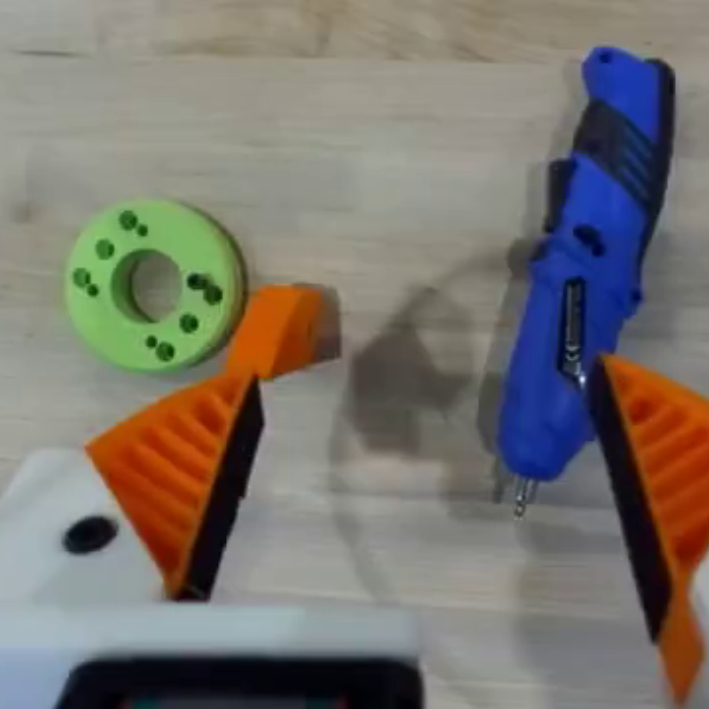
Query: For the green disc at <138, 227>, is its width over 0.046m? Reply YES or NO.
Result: YES
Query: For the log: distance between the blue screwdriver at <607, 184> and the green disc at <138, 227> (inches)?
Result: 9.1in
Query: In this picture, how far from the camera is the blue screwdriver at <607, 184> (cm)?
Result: 32.8cm
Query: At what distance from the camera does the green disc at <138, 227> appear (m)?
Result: 0.365m
